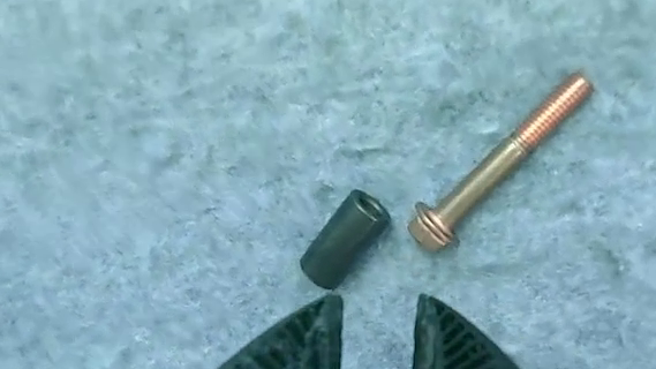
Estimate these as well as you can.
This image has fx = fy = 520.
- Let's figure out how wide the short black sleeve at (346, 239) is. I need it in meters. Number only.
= 0.016
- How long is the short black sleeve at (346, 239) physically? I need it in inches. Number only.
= 1.5
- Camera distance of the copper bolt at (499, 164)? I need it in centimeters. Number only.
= 16.9
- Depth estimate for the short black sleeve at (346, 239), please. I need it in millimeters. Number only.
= 182
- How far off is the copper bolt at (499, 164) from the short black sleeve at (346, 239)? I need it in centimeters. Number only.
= 5.8
